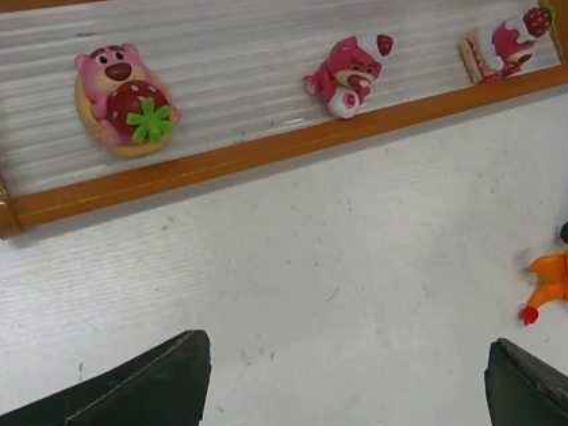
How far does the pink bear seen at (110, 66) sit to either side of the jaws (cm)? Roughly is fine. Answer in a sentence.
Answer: With respect to the gripper tips, the lateral displacement of the pink bear seen at (110, 66) is 14 cm left.
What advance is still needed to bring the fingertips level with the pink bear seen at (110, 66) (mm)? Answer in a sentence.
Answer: Measured along the approach axis, the fingertips are short of the pink bear seen at (110, 66) by 189 mm.
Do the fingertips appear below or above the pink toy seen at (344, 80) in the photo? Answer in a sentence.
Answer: In the photo, the fingertips are below the pink toy seen at (344, 80).
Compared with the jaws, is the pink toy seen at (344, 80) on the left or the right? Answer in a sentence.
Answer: With respect to the fingers, the pink toy seen at (344, 80) is located on the left.
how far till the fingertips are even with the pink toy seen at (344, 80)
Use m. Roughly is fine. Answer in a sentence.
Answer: Ignoring sideways offset, the pink toy seen at (344, 80) is ahead of the fingertips along the tool axis by 0.25 m.
